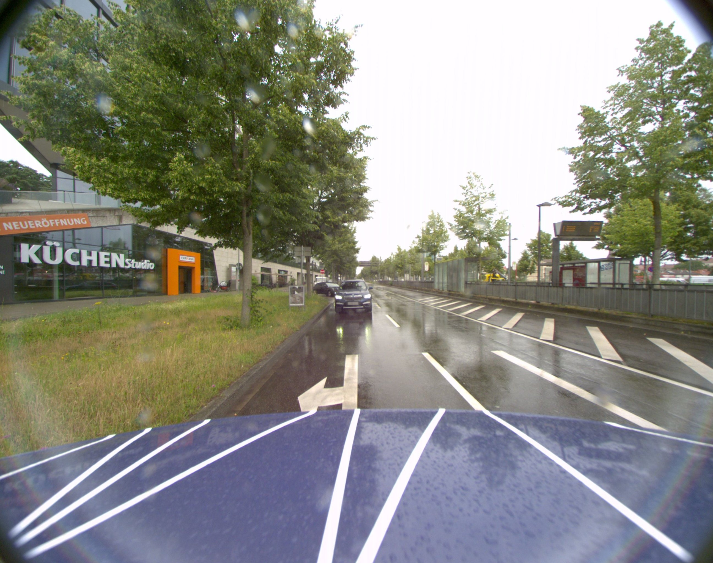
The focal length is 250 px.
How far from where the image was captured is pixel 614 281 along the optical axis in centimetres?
1988

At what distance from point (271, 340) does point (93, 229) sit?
692 inches

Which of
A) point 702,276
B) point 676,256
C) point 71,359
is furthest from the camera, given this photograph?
point 702,276

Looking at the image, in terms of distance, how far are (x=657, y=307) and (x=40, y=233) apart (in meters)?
25.6

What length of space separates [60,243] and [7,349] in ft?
44.2

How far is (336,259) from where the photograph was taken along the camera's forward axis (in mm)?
34134

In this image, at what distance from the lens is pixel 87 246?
15212 millimetres

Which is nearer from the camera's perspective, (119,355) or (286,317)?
(119,355)

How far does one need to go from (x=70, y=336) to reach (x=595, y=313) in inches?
594

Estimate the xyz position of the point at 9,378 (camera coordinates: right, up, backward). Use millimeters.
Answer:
(-4966, -1338, -3569)

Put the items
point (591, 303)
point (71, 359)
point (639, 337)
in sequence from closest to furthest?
1. point (71, 359)
2. point (639, 337)
3. point (591, 303)

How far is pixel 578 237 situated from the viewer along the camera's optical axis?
33.4ft

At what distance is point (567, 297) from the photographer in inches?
377

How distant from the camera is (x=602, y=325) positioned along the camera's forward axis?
770cm

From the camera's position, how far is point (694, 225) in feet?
75.9

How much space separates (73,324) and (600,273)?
31690mm

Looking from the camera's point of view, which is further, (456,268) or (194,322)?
(456,268)

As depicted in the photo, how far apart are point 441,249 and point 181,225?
2240cm

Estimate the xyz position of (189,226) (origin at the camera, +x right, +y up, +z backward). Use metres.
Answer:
(-4.41, 1.50, -6.54)

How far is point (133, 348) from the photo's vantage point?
202 inches

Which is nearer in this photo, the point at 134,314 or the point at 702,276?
the point at 134,314

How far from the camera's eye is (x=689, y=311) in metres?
6.08

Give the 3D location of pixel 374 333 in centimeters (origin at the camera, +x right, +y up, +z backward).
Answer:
(53, -157, -807)
